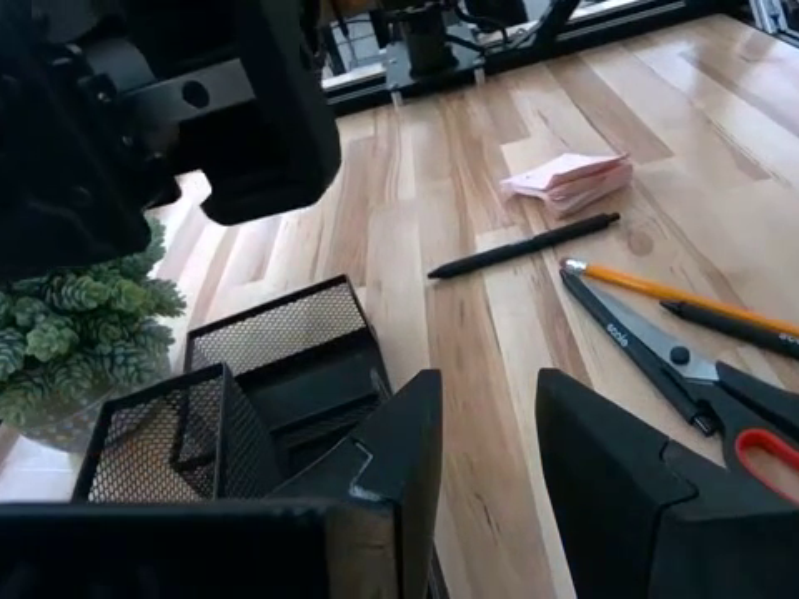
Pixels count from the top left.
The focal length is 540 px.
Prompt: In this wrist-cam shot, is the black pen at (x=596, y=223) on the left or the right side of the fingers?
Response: right

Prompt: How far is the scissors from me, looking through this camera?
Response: 247 mm

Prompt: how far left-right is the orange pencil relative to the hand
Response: 102 mm right

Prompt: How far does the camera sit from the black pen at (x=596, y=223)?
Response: 387 mm

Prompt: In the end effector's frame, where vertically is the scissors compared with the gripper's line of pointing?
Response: 79 mm down

